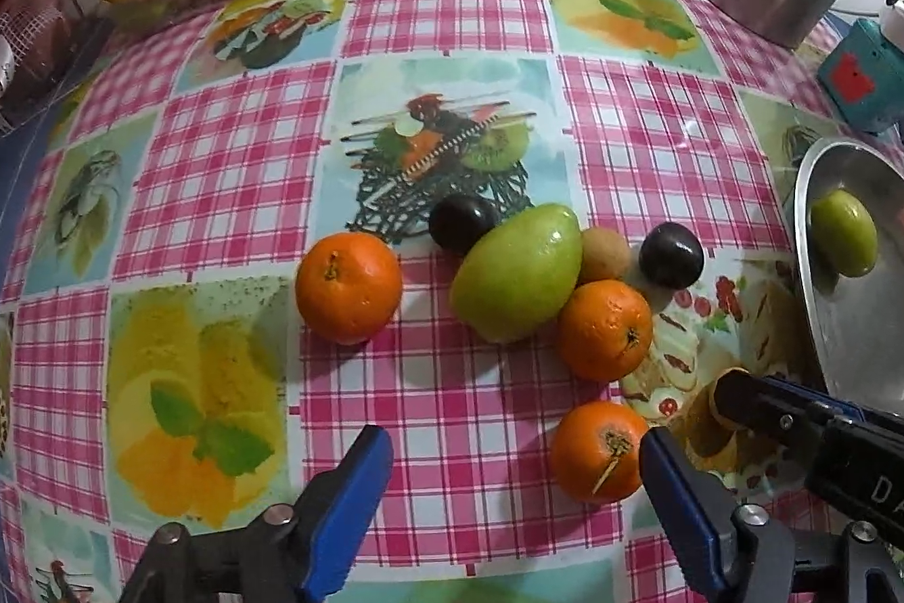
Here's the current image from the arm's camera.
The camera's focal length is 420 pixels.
The green mango seen at (515, 280): how wide in m? Format: JSON
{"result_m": 0.036}
How far back from the lens is the small brown fruit seen at (605, 250) in m? Format: JSON
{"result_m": 0.154}
What's the end-to-end length of the green mango seen at (515, 280) in m? Format: JSON
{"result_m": 0.051}
what is distance of the green mango seen at (515, 280) to the camera
Give it in m. Format: JSON
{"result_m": 0.130}
